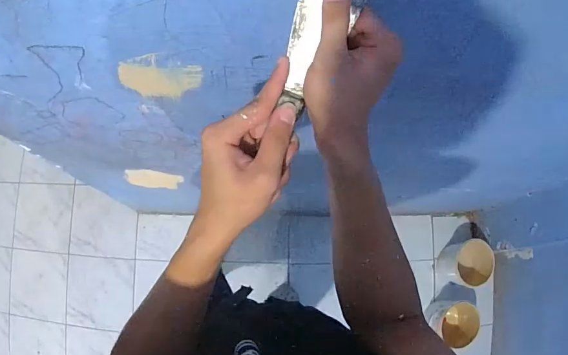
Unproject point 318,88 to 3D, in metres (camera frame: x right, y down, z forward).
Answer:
(0.026, -0.066, 0.290)

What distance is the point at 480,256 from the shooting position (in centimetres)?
146.5

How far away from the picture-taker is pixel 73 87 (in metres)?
0.457

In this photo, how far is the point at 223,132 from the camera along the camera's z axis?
0.303 meters

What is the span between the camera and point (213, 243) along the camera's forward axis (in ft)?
1.095

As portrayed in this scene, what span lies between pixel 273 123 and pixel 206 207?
88 millimetres

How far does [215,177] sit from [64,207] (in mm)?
1587

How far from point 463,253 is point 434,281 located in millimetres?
194

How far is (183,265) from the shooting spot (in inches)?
13.52

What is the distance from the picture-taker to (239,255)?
5.048ft

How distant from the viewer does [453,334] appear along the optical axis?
138.3 cm

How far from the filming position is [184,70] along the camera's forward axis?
44.0cm

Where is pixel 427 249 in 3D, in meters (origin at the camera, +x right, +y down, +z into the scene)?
(0.628, 0.310, 1.636)

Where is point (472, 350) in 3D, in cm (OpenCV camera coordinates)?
(83.7, 74.1, 146.8)

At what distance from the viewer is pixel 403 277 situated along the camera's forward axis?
39.4 centimetres

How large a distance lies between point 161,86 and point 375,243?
0.316 m

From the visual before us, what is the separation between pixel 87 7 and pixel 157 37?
8.4 centimetres
